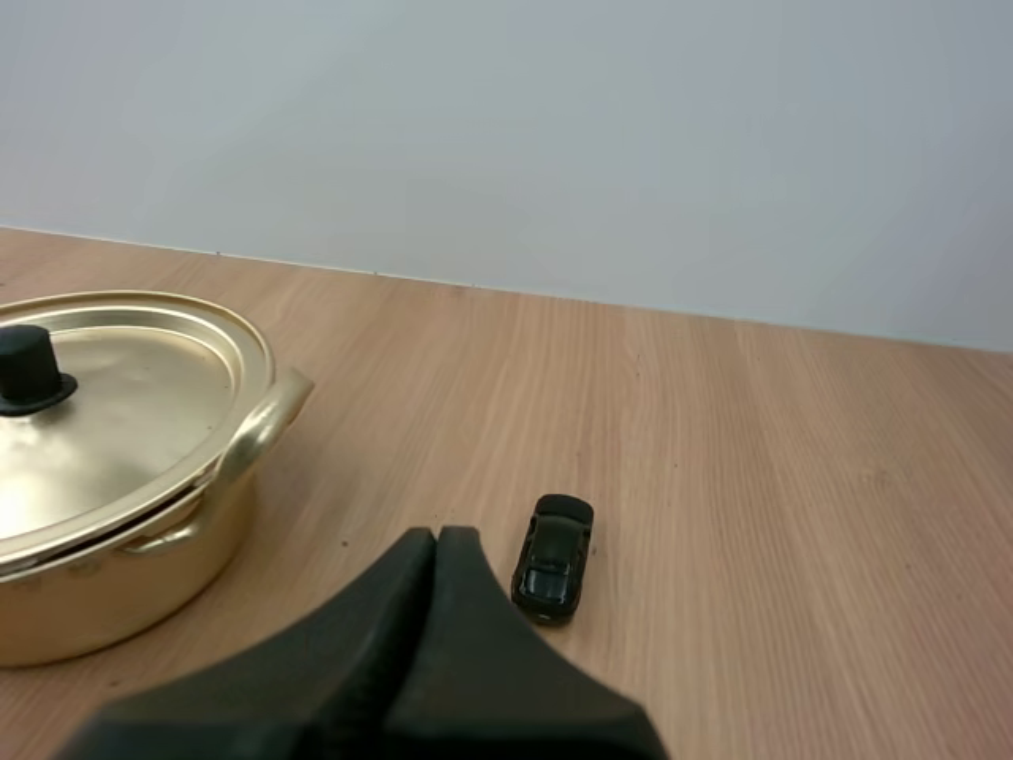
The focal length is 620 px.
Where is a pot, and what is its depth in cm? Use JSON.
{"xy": [119, 524], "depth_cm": 18.4}
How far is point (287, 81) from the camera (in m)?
0.424
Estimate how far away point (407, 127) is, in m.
0.429
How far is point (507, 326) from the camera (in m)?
0.442
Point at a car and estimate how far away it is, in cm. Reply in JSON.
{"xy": [554, 578], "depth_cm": 24.0}
